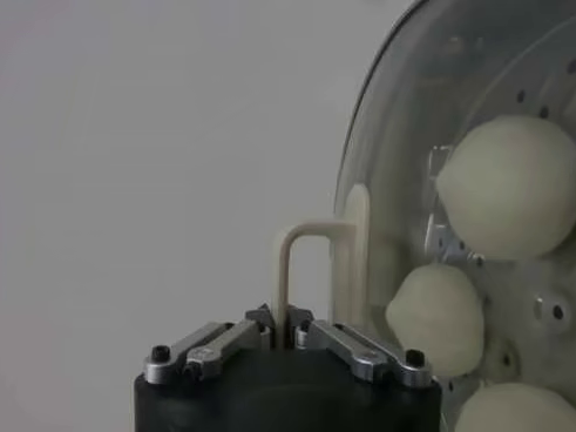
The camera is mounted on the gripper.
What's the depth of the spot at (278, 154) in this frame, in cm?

49.6 centimeters.

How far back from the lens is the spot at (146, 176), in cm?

About 48.5 centimeters from the camera.

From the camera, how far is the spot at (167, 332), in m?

It's about 0.497 meters away.

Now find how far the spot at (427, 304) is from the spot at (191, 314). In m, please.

approx 0.347 meters

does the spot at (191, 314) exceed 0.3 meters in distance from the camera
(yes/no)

yes

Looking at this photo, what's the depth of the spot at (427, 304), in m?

Roughly 0.233 meters from the viewpoint.

